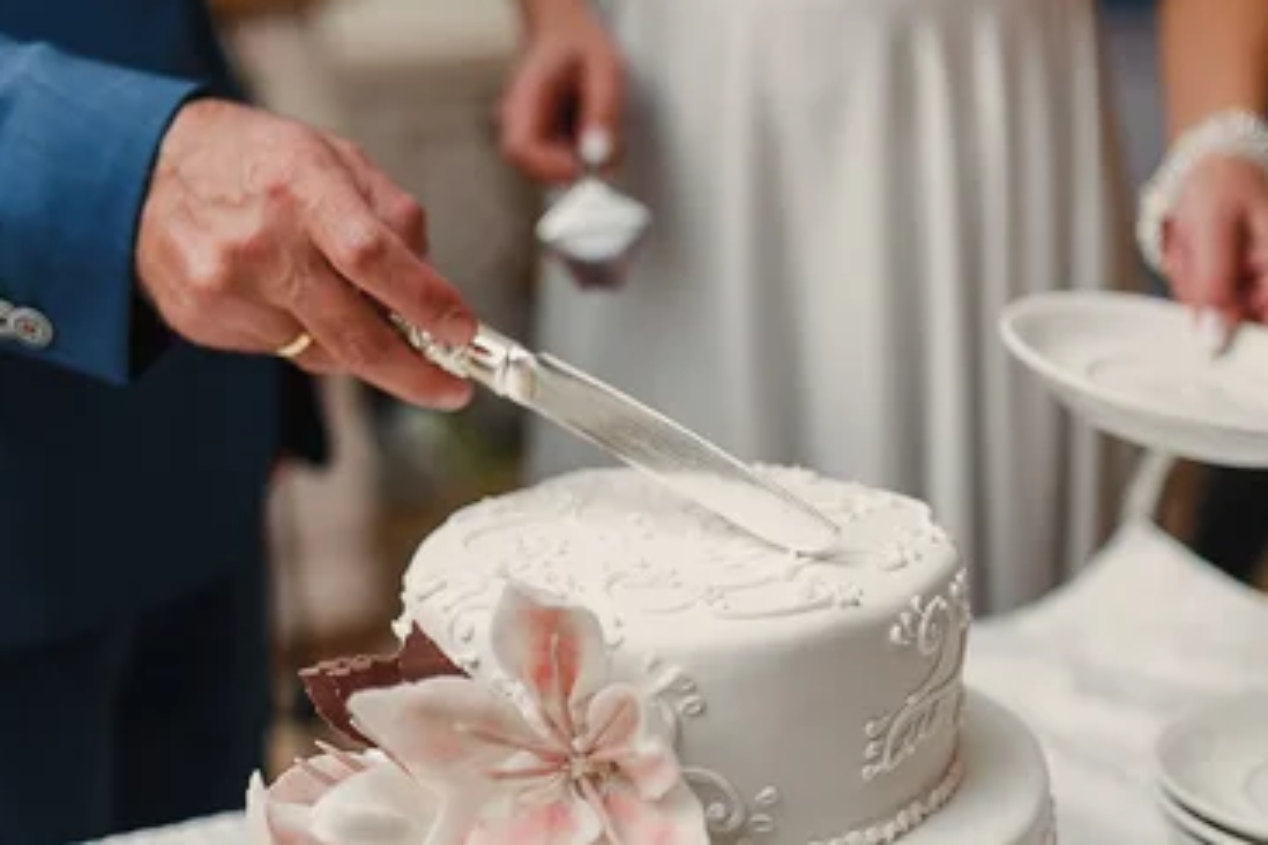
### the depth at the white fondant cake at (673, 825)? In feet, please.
3.7 feet.

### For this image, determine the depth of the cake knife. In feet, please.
4.1 feet.

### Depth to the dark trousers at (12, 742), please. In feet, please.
4.9 feet.

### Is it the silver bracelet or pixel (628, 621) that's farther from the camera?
The silver bracelet.

